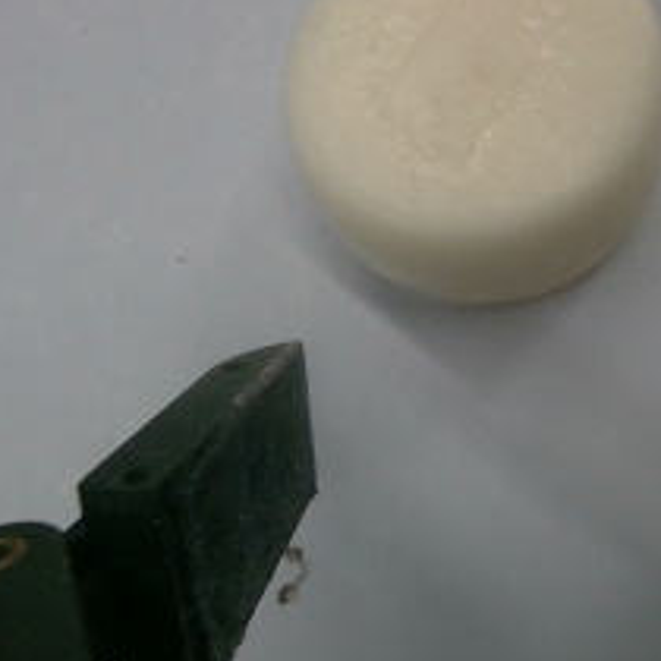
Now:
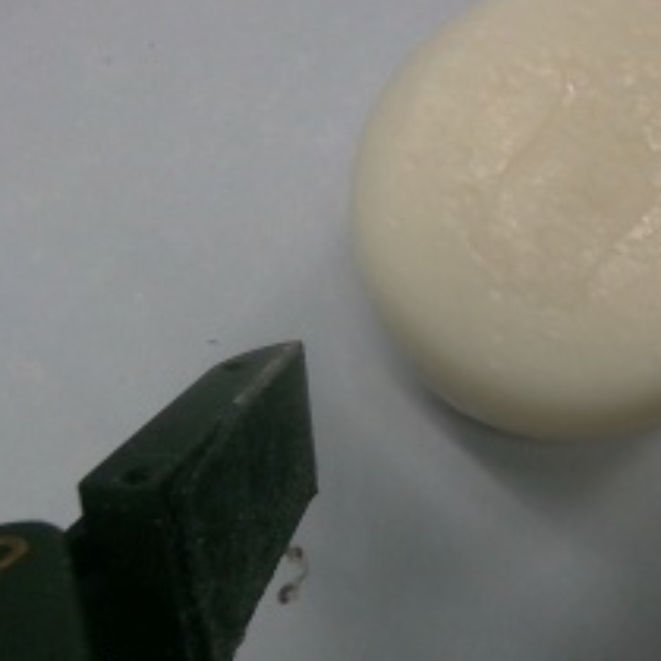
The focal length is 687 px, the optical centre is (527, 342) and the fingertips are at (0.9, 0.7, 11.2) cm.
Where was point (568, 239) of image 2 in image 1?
[459, 104]
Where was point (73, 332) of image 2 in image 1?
[59, 261]
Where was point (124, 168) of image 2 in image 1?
[100, 118]
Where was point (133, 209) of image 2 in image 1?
[109, 152]
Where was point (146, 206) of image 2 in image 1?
[119, 148]
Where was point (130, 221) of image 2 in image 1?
[106, 163]
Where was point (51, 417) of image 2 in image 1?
[42, 334]
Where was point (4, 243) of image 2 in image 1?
out of view
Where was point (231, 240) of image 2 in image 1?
[194, 172]
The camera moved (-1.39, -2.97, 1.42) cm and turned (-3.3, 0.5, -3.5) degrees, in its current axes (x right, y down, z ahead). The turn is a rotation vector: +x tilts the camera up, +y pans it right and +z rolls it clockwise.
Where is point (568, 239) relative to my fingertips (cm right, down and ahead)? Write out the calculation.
Same point in image 1: (459, 104)
Lens distortion: small
Without the rotation = (459, 104) rotated by (3.3, -0.5, 3.5) degrees = (468, 55)
Disparity in y = 55 − 239 = -184 px
Pixels from centre = 55 − 342 = -287 px
Depth = (focal length × move down − pixels from centre × move ahead) ÷ disparity = (687 × (-2.97) − (-287) × 1.42) ÷ (-184) = (-2040.39 − (-407.54)) ÷ (-184) = -1632.85 ÷ (-184) = 8.9 cm
Right of the camera = (x − centre x) × depth ÷ focal length = (568 − 527) × 8.9 ÷ 687 = 0.5 cm
Down from the camera = (y − centre y) × depth ÷ focal length = (239 − 342) × 8.9 ÷ 687 = -1.3 cm
From the fingertips = (right, down, depth) − fingertips = (0.5, -1.3, 8.9) − (0.9, 0.7, 11.2) = (-0.4, -2.0, -2.3) cm
Between the fingers? no
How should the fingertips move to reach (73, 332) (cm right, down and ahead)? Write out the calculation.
Same point in image 1: (59, 261)
Lens distortion: small
Without the rotation = (59, 261) rotated by (3.3, -0.5, 3.5) degrees = (53, 191)
Disparity in y = 191 − 332 = -141 px
Pixels from centre = 191 − 342 = -151 px
Depth = (focal length × move down − pixels from centre × move ahead) ÷ disparity = (687 × (-2.97) − (-151) × 1.42) ÷ (-141) = (-2040.39 − (-214.42)) ÷ (-141) = -1825.97 ÷ (-141) = 13.0 cm
Right of the camera = (x − centre x) × depth ÷ focal length = (73 − 527) × 13.0 ÷ 687 = -8.6 cm
Down from the camera = (y − centre y) × depth ÷ focal length = (332 − 342) × 13.0 ÷ 687 = -0.2 cm
From the fingertips = (right, down, depth) − fingertips = (-8.6, -0.2, 13.0) − (0.9, 0.7, 11.2) = (-9.5, -0.9, 1.8) cm
Between the fingers? no
